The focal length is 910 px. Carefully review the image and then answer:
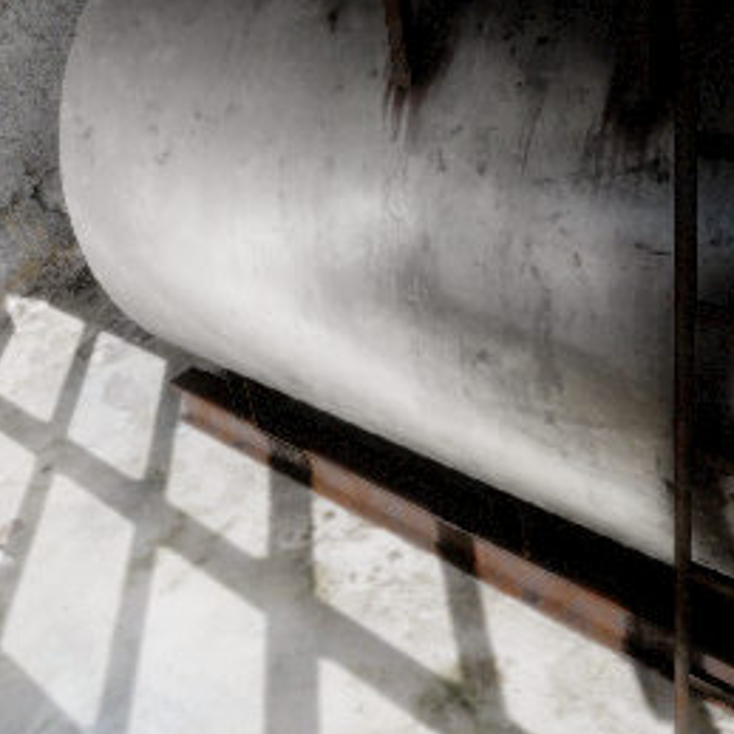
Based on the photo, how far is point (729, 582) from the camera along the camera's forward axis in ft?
12.2

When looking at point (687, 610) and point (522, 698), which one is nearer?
point (687, 610)

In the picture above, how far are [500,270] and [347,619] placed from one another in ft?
8.72

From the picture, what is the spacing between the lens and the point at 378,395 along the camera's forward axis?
186 inches

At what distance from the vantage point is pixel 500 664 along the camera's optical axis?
5.18 metres

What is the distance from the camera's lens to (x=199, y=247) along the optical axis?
4.98m

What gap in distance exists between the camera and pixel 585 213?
3434mm

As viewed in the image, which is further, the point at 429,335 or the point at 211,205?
the point at 211,205

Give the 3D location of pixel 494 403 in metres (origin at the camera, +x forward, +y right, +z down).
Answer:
(4.11, 0.54, 0.13)

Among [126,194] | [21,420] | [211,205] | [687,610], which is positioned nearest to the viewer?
[687,610]

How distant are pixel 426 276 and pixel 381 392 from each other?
882 mm

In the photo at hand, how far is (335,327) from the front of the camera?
453 cm

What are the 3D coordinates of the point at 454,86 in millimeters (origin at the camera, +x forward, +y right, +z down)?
(3739, 359, -1194)

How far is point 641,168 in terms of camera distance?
328 cm

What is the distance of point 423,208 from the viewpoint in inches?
152

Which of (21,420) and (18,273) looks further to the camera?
(18,273)

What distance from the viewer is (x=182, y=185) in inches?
192

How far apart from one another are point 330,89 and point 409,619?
10.0 feet

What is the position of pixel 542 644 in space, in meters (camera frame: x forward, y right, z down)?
(5.25, 0.90, 1.44)

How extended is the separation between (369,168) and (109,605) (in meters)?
3.41

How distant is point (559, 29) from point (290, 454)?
3.79 metres

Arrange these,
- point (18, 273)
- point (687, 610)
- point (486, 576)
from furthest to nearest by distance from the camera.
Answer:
point (18, 273), point (486, 576), point (687, 610)

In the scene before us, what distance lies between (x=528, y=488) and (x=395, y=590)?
145cm
